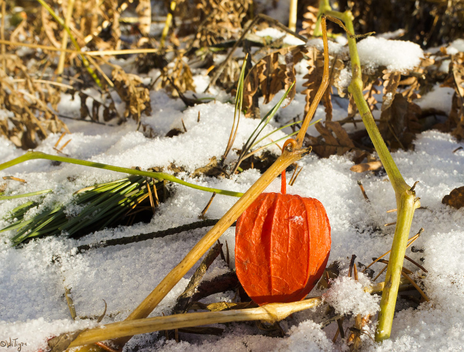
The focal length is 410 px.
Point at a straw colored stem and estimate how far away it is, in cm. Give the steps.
Pixel: (319, 91)
Edges: (300, 146), (324, 16)
Size in pixels = √((324 − 300)² + (146 − 16)²) = 132 px
Physical size ≈ 6.2 cm
Distance = focal length × physical size ÷ size in pixels = 410 × 6.2 ÷ 132 = 19.3 cm
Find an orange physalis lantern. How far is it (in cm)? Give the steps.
Pixel: (281, 247)
Edges: (266, 303), (284, 171)
Size in pixels = √((284 − 266)² + (303 − 171)²) = 133 px
Physical size ≈ 6.3 cm
Distance = focal length × physical size ÷ size in pixels = 410 × 6.3 ÷ 133 = 19.4 cm
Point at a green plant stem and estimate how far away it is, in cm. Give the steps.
Pixel: (398, 184)
Edges: (346, 10), (388, 336)
Size in pixels = √((388 − 346)² + (336 − 10)²) = 329 px
Physical size ≈ 15.2 cm
Distance = focal length × physical size ÷ size in pixels = 410 × 15.2 ÷ 329 = 18.9 cm
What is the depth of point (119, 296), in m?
0.217
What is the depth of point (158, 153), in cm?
28.7
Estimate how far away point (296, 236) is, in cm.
19.5
